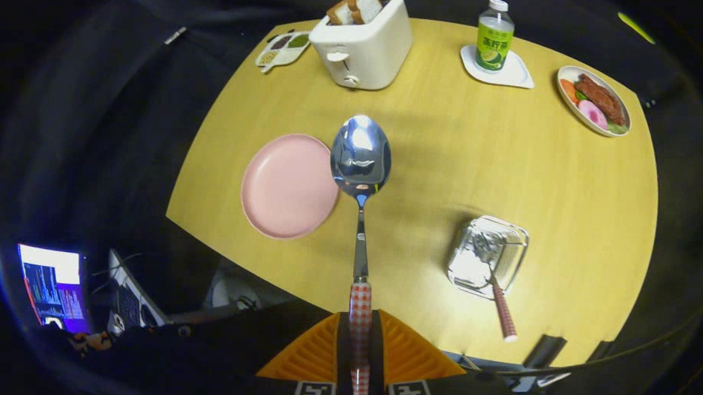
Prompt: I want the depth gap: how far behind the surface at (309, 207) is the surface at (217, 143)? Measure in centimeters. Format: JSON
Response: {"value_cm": 14.0}

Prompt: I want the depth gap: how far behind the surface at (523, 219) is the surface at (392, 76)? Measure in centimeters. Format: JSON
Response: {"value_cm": 10.4}

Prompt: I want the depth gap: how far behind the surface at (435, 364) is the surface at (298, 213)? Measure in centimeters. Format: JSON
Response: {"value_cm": 37.7}

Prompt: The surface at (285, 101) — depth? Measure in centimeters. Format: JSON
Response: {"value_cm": 54.2}

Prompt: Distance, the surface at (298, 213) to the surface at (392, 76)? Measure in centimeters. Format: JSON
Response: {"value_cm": 34.8}

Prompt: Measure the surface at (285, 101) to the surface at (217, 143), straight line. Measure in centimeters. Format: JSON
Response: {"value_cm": 22.2}

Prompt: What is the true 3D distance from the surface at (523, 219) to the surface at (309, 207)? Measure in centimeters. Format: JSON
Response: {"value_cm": 36.2}

